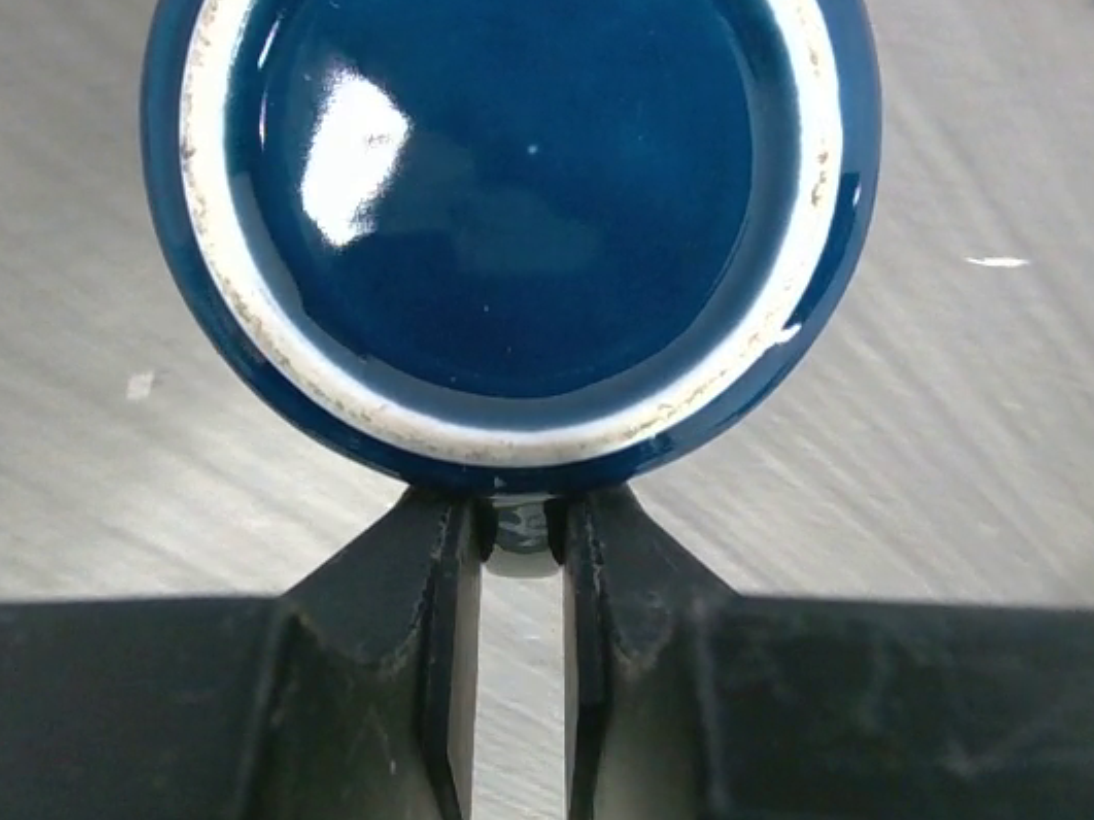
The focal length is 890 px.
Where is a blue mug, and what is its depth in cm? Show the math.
Location: (509, 62)
Edges: (147, 173), (874, 173)
Apparent size = 874 - 147 = 727 px
Actual size ~ 8.1 cm
Depth = focal length * actual size / apparent size = 890 * 8.1 / 727 = 9.9 cm
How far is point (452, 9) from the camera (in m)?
0.098
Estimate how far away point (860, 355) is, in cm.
30.7
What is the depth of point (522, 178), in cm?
10.3
